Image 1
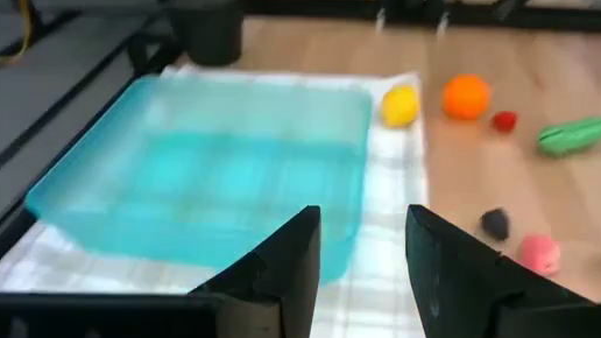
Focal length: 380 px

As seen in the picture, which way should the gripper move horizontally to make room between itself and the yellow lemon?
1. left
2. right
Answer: 1
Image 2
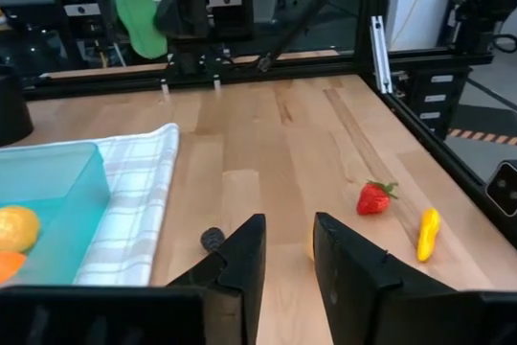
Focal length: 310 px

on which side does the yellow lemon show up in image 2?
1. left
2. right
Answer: 1
